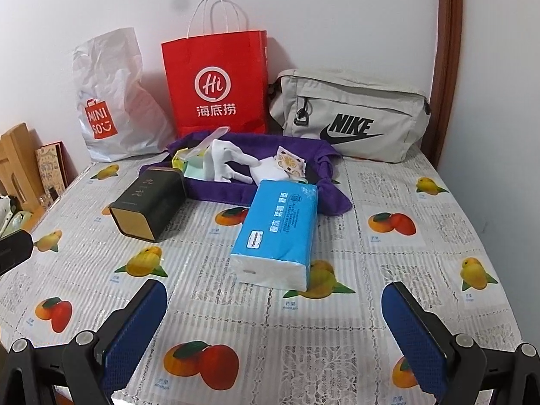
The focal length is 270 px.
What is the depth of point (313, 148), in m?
0.57
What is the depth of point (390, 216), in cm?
42.3
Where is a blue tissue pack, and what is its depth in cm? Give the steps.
Location: (278, 231)
Edge pixels: (241, 229), (313, 237)
Apparent size = √((313 − 241)² + (237 − 229)²) = 72 px
Physical size ≈ 9.0 cm
Depth = focal length × physical size / apparent size = 270 × 9.0 / 72 = 33.8 cm
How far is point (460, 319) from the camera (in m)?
0.26
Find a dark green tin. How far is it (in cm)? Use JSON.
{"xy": [149, 208], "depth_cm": 36.4}
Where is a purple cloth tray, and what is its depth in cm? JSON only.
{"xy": [225, 190], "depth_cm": 44.7}
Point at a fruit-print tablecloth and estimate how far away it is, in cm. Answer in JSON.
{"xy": [312, 345], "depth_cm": 26.0}
